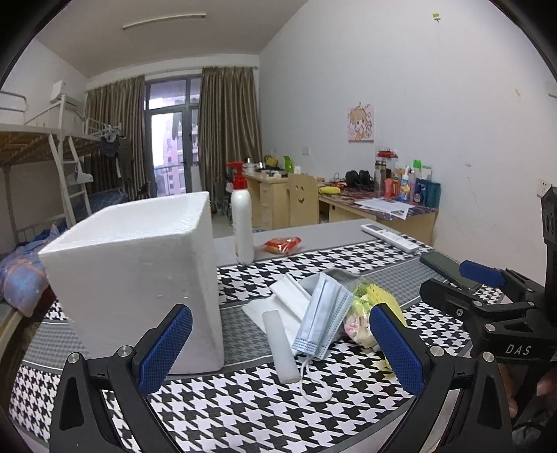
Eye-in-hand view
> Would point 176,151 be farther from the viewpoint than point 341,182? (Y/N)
Y
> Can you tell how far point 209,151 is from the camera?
3.24 m
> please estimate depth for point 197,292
0.15 m
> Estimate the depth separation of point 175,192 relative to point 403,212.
2.64 m
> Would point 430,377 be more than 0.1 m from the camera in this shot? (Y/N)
N
